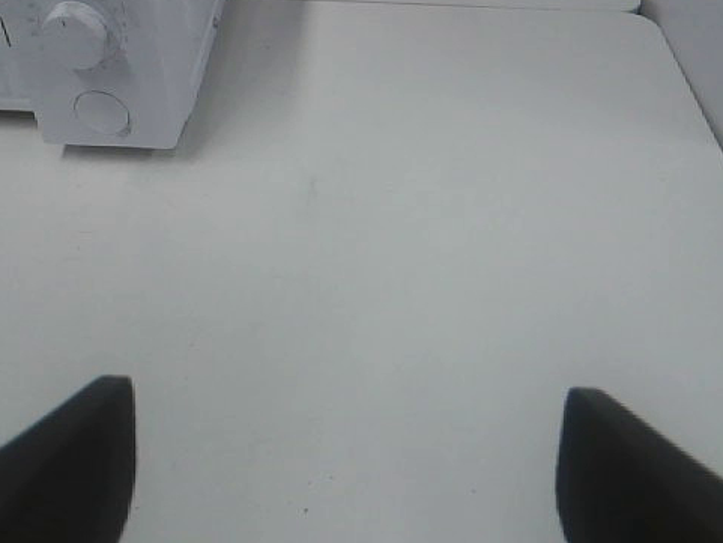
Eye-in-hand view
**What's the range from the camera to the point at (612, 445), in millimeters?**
Around 105 millimeters.

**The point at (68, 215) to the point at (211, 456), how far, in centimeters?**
Around 20.4 centimeters.

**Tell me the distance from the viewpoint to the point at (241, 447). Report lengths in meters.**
Around 0.398 meters.

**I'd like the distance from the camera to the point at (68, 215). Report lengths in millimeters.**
Around 497 millimeters.

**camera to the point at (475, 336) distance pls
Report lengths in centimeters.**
Around 44.9 centimeters.

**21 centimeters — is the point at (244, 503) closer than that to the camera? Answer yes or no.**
No.

